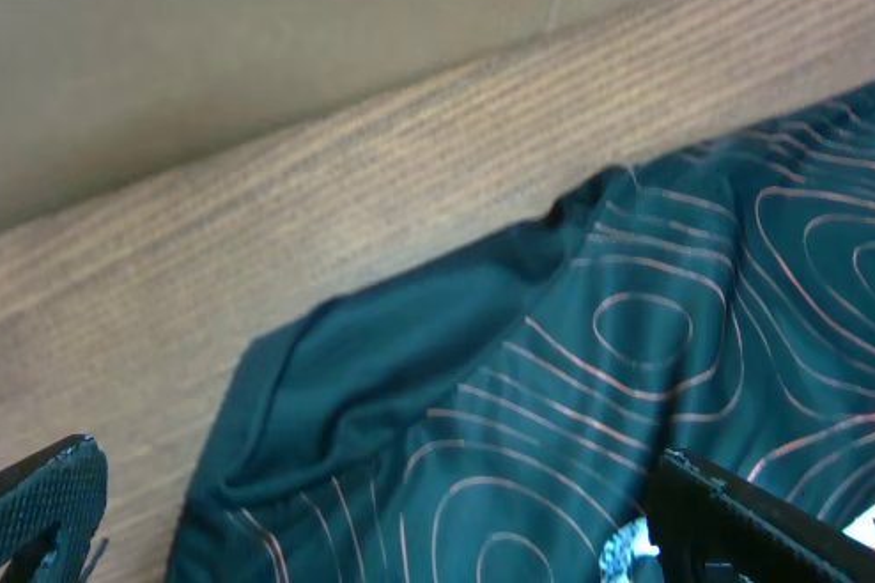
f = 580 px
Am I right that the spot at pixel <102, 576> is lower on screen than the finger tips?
Yes
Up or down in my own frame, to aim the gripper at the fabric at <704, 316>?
down
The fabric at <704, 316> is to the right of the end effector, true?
Yes
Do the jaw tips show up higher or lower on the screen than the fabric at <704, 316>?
Lower
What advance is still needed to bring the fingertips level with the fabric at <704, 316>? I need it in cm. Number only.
11.2
